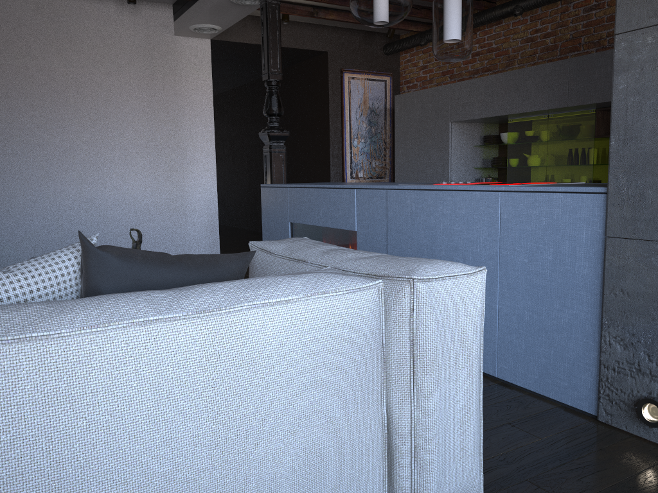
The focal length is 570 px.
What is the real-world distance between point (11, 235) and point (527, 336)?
5.05 metres

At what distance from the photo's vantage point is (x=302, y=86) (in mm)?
7688

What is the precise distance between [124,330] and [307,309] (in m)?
0.39

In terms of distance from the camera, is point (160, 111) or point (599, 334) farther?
point (160, 111)

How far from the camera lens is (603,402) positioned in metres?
2.03

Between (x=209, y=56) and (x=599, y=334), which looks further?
(x=209, y=56)

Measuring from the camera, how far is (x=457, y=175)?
600cm

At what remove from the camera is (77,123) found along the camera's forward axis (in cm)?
570

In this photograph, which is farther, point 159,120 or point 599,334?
point 159,120

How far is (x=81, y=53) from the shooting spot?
5.66 m

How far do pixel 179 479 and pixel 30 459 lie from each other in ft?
0.88

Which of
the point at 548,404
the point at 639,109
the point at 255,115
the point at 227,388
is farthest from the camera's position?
the point at 255,115

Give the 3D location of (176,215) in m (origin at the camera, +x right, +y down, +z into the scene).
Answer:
(-1.69, -0.39, 6.30)

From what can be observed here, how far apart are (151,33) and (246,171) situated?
12.4 ft

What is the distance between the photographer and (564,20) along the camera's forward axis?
5.43 metres

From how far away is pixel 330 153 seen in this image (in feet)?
23.6

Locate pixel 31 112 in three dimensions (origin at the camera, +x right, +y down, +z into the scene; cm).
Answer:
(-287, -133, 549)

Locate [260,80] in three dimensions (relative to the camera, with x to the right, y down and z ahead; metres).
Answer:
(-1.06, -2.63, 8.82)

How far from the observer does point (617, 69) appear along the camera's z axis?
1.88m

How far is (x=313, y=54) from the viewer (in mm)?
7214

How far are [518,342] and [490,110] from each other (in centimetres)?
356

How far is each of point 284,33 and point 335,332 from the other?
611 cm

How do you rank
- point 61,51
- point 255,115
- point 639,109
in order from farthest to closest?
1. point 255,115
2. point 61,51
3. point 639,109
